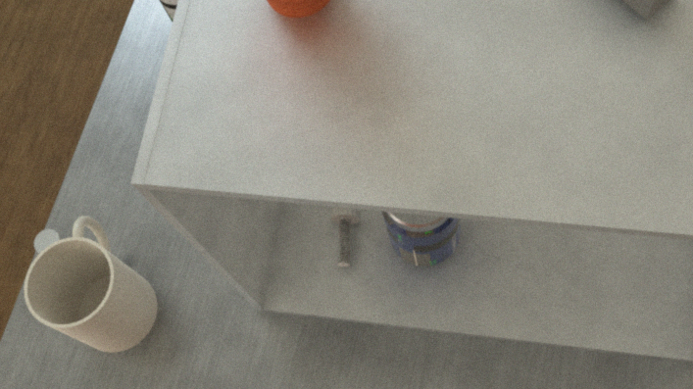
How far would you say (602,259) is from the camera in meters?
0.768

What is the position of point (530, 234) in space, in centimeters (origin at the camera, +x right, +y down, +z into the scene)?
(17.7, 3.9, 78.7)

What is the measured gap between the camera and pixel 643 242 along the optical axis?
2.521ft

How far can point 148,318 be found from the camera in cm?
80.2

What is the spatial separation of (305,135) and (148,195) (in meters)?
0.110

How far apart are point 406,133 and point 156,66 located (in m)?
0.516

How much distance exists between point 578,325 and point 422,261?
0.154 meters

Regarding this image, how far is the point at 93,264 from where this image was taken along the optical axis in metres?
0.803

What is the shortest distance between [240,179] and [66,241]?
1.028 feet

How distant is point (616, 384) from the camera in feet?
2.400

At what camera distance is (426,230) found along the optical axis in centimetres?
70.0

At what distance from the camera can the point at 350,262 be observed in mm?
802

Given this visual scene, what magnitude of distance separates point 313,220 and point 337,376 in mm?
157

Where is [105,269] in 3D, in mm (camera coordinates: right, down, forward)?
(-243, 76, 824)

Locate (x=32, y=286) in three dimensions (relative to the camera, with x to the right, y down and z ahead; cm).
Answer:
(-28.4, 8.4, 74.0)

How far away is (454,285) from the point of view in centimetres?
77.8

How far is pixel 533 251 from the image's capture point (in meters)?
0.780

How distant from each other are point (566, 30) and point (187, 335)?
483 mm
